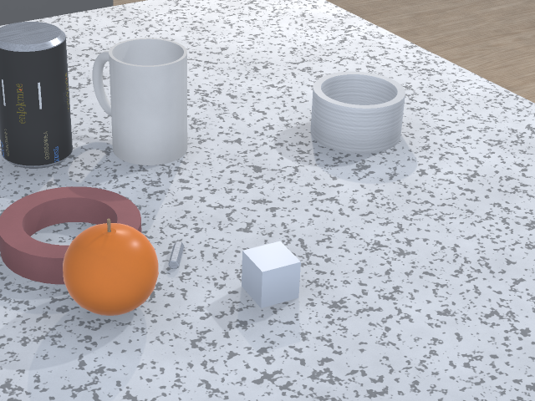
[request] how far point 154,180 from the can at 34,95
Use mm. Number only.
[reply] 130
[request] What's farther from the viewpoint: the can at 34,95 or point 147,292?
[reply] can at 34,95
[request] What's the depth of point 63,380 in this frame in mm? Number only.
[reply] 725
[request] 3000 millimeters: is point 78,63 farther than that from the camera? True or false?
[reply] false
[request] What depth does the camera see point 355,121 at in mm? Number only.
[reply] 1023
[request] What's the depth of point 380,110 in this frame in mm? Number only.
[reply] 1020
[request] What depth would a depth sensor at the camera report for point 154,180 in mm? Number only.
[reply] 977
